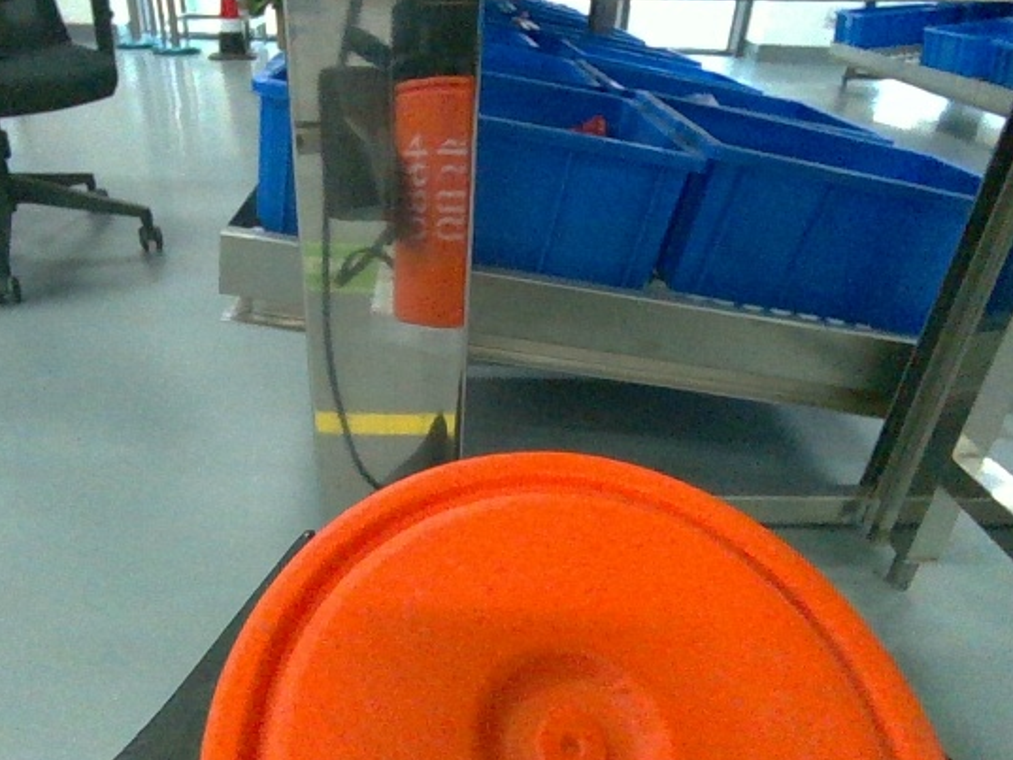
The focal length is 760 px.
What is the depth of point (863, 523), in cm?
96.0
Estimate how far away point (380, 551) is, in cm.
7.5
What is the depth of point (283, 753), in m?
0.071
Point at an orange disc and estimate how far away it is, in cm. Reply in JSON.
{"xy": [581, 679], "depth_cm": 7.6}
